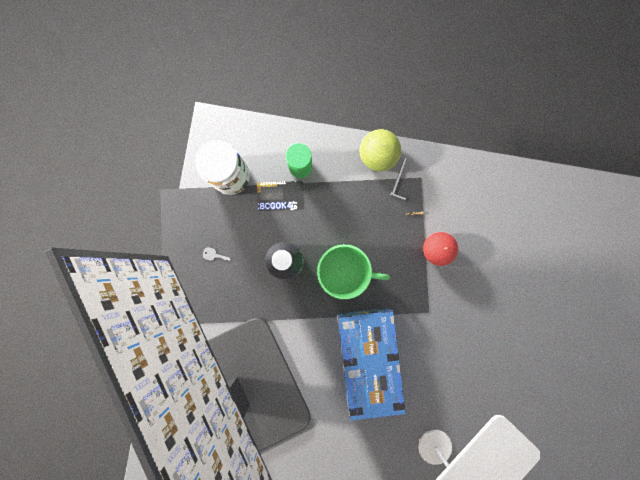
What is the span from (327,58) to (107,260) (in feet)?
4.468

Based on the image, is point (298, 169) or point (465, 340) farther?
point (465, 340)

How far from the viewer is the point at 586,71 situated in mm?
1667

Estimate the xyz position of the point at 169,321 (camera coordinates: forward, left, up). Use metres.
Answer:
(0.606, 0.198, -0.107)

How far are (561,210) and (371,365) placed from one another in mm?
464

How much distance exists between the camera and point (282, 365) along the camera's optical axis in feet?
2.740

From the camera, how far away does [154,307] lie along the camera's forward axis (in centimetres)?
57.8

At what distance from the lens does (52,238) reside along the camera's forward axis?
161.4 centimetres

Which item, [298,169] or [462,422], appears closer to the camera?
[298,169]

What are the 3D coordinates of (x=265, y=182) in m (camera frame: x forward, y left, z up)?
(0.864, 0.102, 0.108)

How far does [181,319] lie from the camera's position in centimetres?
65.5

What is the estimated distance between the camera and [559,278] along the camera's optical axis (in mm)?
861

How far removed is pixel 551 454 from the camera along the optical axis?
0.842 metres

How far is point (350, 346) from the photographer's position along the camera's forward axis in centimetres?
78.5

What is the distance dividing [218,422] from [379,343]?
0.303 metres

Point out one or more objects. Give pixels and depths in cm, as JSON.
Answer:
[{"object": "cylinder", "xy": [299, 160], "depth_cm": 78.1}, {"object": "card", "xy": [280, 195], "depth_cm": 86.3}]

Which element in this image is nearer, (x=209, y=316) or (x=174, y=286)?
(x=174, y=286)

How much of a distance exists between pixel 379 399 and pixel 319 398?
0.122 metres
